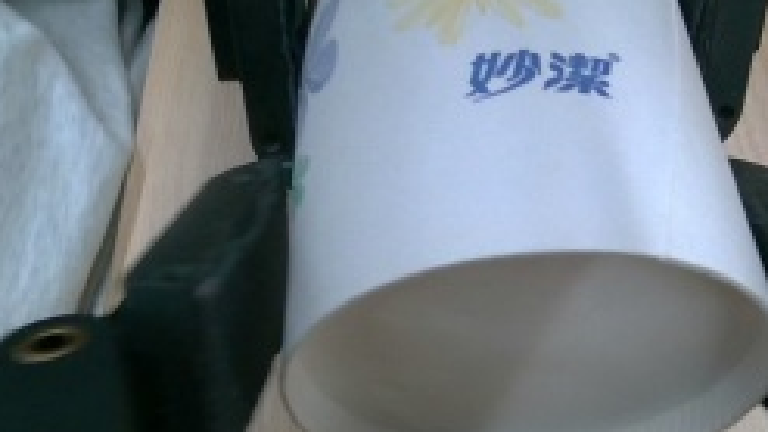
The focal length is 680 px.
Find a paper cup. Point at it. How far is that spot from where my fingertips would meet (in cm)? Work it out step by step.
Where the fingertips would meet: at (493, 206), depth: about 11.2 cm
Paper cup: at (536, 334), depth: about 7.0 cm
Forward = object depth - fingertip depth = 7.0 - 11.2 = -4.2 cm
Right of the fingertips: about 0.1 cm
Down from the fingertips: about 1.1 cm
Total distance = sqrt(forward^2 + right^2 + down^2) = sqrt((-4.2)^2 + 0.1^2 + 1.1^2) = 4.3 cm
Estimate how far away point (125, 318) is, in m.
0.064
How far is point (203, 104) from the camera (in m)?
0.222
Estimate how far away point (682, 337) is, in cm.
7.1
